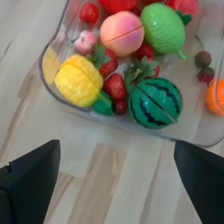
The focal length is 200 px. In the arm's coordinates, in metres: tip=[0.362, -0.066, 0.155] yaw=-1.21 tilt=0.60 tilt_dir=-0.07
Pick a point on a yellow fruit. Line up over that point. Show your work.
Yellow fruit: pixel (78, 80)
Spot straight below the gripper: (76, 151)
Error right in the picture ≈ -0.007 m
Error up in the picture ≈ 0.071 m
Picture right, in the arm's axes = (cos(yaw), sin(yaw)) = (cos(-1.21), sin(-1.21)) = (0.353, -0.936)
Picture up, in the arm's axes = (-sin(yaw), cos(yaw)) = (0.936, 0.353)
Move = error right * picture right + error up * picture up = -0.007 * (0.353, -0.936) + 0.071 * (0.936, 0.353) = (0.064, 0.032) m
Target = tip + move = (0.362, -0.066) + (0.064, 0.032) = (0.426, -0.034) m
Distance to move = sqrt(0.064^2 + 0.032^2) = 0.072 m
Lined up already (within 0.02 m)? 0.072 >= 0.02, so no
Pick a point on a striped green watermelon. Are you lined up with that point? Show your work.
Striped green watermelon: pixel (155, 104)
Spot straight below the gripper: (76, 151)
Error right in the picture ≈ 0.076 m
Error up in the picture ≈ 0.049 m
Picture right, in the arm's axes = (cos(yaw), sin(yaw)) = (cos(-1.21), sin(-1.21)) = (0.353, -0.936)
Picture up, in the arm's axes = (-sin(yaw), cos(yaw)) = (0.936, 0.353)
Move = error right * picture right + error up * picture up = 0.076 * (0.353, -0.936) + 0.049 * (0.936, 0.353) = (0.073, -0.054) m
Target = tip + move = (0.362, -0.066) + (0.073, -0.054) = (0.435, -0.120) m
Distance to move = sqrt(0.073^2 + (-0.054)^2) = 0.091 m
Lined up (within 0.02 m)? 0.091 >= 0.02, so no
